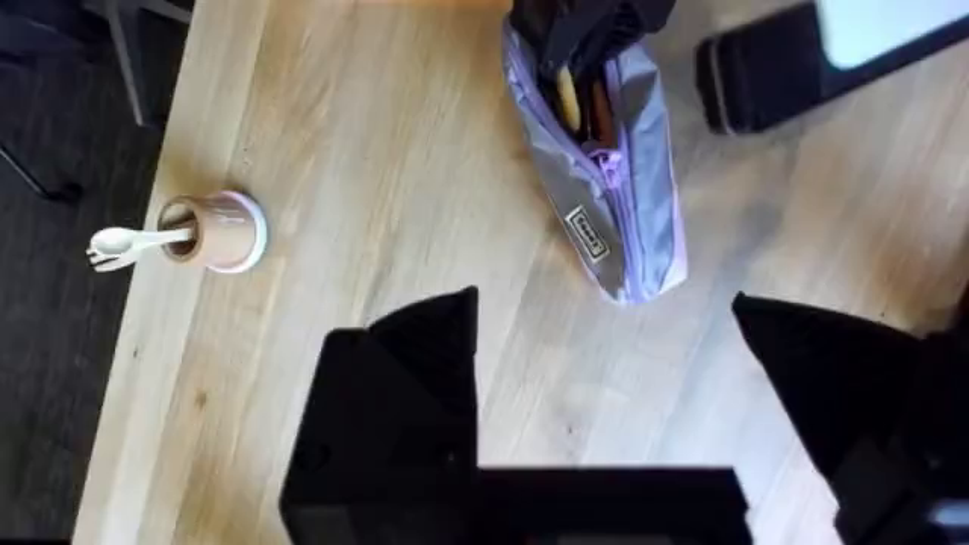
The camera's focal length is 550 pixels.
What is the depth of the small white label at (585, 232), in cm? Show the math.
Actual span ≈ 3.8 cm
Edges: (572, 212), (602, 257)
Apparent span = sqrt((602 - 572)^2 + (257 - 212)^2) = 54 px
Depth = focal length * actual span / apparent span = 550 * 3.8 / 54 = 38.7 cm
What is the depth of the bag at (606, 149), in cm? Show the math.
Actual span ≈ 9.0 cm
Edges: (539, 173), (668, 128)
Apparent span = sqrt((668 - 539)^2 + (173 - 128)^2) = 137 px
Depth = focal length * actual span / apparent span = 550 * 9.0 / 137 = 36.1 cm
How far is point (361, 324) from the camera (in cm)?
51.2
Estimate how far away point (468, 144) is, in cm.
47.8
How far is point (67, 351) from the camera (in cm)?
158.7
